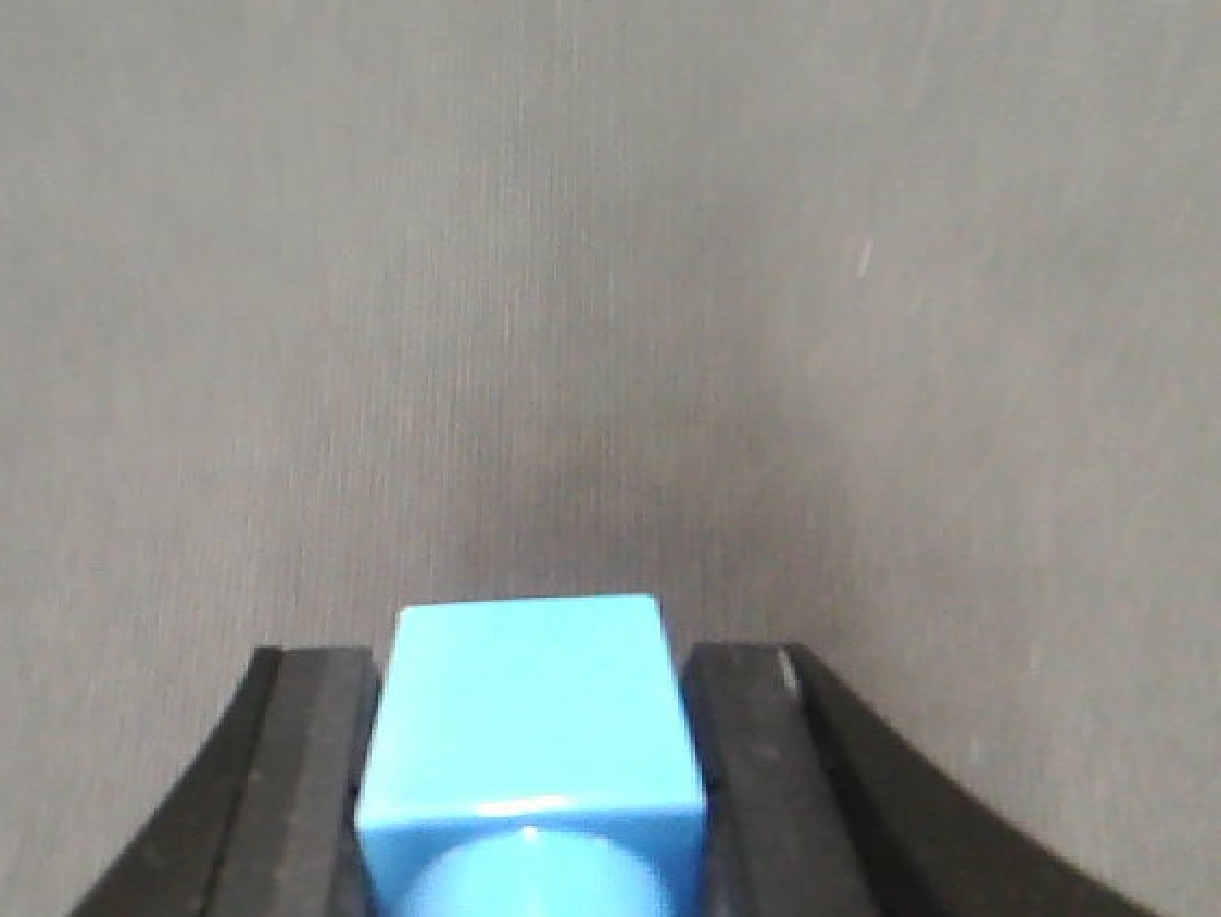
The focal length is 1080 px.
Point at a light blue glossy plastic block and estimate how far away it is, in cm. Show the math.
Pixel: (533, 802)
Opposite edges: (361, 794), (702, 794)
Size in pixels = 702 − 361 = 341 px
True size ≈ 2.7 cm
Distance = focal length × true size / size in pixels = 1080 × 2.7 / 341 = 8.6 cm
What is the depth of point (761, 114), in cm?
33.0
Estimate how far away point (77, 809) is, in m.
0.251
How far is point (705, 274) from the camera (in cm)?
30.9
